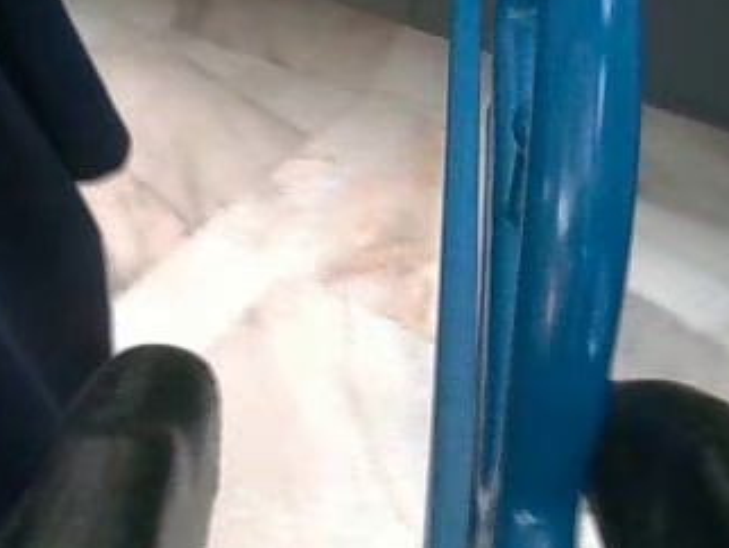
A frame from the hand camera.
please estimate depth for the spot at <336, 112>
About 1.061 m
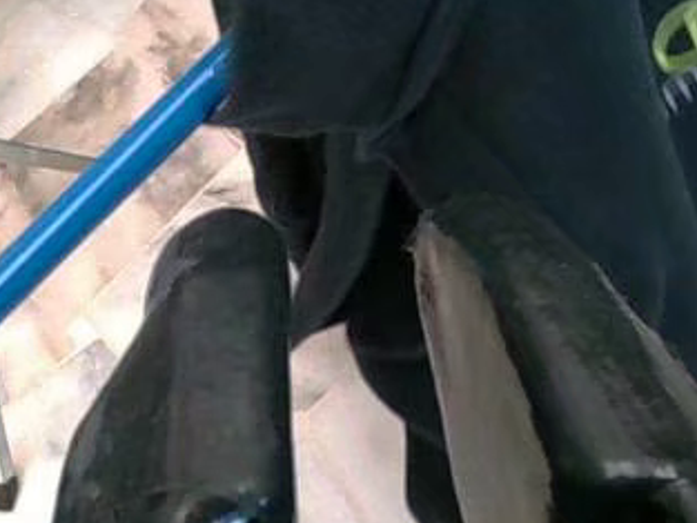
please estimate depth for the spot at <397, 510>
About 0.817 m
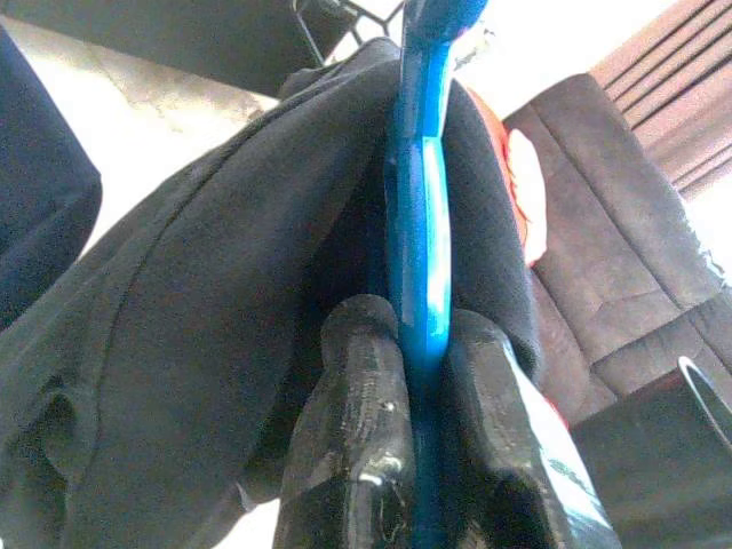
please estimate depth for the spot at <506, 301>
About 0.092 m
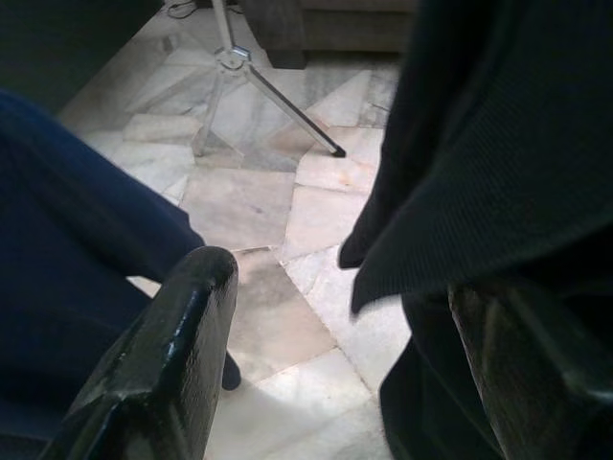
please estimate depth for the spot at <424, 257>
About 0.081 m
